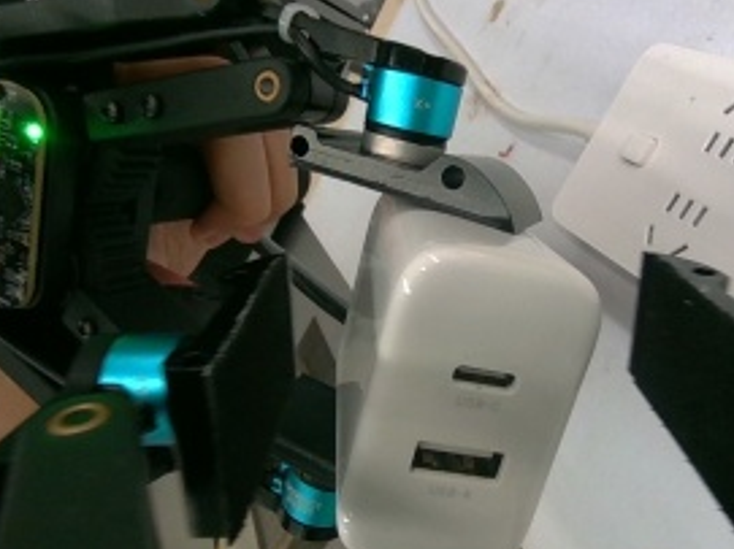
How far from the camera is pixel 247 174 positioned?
16.5 centimetres

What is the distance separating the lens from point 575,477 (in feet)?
0.81

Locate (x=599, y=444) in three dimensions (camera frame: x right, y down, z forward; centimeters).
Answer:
(9.8, 7.2, 24.3)

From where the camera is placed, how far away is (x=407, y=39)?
0.47 meters

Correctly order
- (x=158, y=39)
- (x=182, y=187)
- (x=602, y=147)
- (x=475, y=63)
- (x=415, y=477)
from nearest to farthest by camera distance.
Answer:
(x=415, y=477), (x=158, y=39), (x=182, y=187), (x=602, y=147), (x=475, y=63)

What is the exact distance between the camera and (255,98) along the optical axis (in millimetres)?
84

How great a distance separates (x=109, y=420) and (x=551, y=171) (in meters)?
0.27

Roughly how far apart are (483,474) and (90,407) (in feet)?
0.17

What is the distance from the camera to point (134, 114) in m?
0.09

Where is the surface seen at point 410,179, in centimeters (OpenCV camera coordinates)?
(0.6, -1.2, 7.6)

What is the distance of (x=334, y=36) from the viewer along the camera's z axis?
3.31 inches

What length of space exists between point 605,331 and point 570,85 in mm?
139

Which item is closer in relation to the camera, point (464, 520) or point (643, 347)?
point (464, 520)

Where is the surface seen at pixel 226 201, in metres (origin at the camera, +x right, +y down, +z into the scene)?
(-0.039, -0.021, 0.169)

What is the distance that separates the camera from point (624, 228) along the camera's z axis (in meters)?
0.23

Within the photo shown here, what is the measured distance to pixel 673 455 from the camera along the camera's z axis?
0.708 ft

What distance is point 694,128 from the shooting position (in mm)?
210

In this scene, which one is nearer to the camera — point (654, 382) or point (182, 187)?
point (654, 382)

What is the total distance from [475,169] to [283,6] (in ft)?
0.13

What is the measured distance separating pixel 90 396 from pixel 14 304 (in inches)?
1.56

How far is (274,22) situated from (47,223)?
0.05 m

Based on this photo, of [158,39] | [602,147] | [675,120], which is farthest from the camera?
[602,147]

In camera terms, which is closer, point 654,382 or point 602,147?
point 654,382
